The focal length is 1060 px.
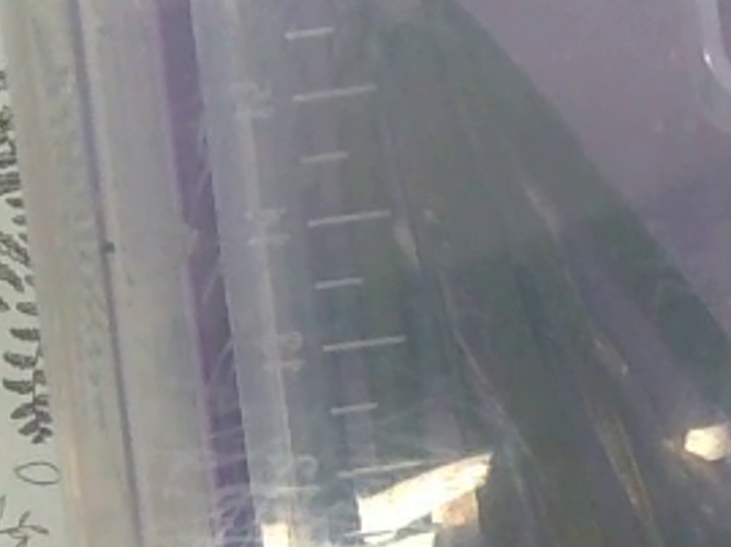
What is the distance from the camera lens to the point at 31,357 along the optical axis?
22.4 cm

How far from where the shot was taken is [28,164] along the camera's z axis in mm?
228

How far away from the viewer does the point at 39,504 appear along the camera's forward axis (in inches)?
8.67

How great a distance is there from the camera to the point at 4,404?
22.4 cm
